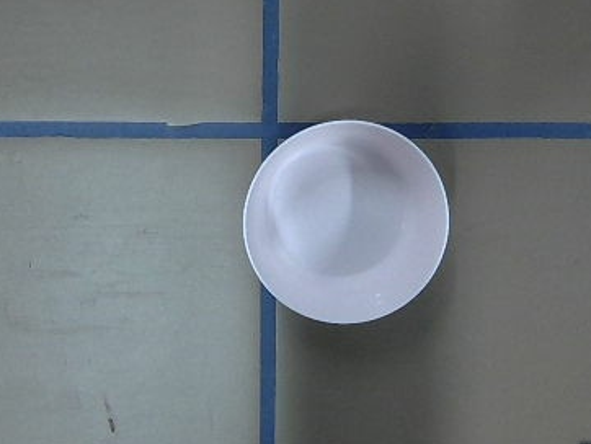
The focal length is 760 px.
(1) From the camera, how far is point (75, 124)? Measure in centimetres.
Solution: 46.0
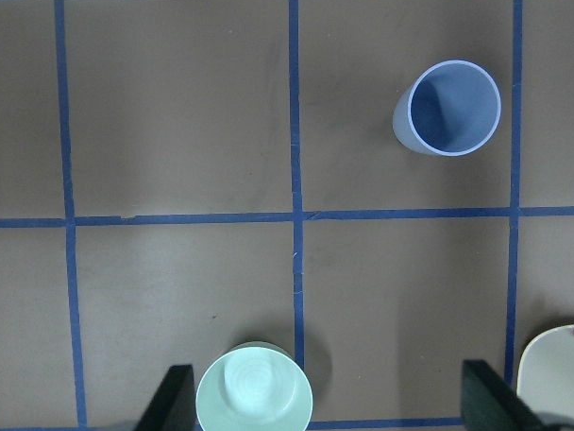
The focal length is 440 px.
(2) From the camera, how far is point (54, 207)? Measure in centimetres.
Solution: 47.0
